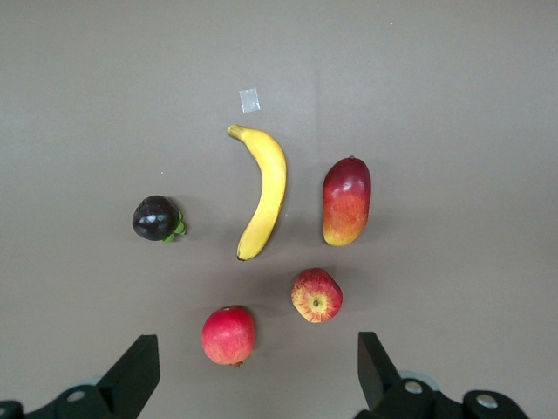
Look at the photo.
the spot at pixel column 377, row 369 camera range (centimetres) ... 11.7
nearest to cam (the spot at pixel column 60, row 47|the spot at pixel column 60, row 383) ... spot at pixel column 60, row 47
est. distance the spot at pixel column 50, row 140 to the spot at pixel column 384, row 130 (centimetres) ... 48.0
the spot at pixel column 384, row 130 distance from viewpoint (centimetres) ... 46.9
depth reading for the spot at pixel column 50, row 140 (centimetres) ... 48.6
the spot at pixel column 42, row 230 camera depth (centimetres) ... 51.0
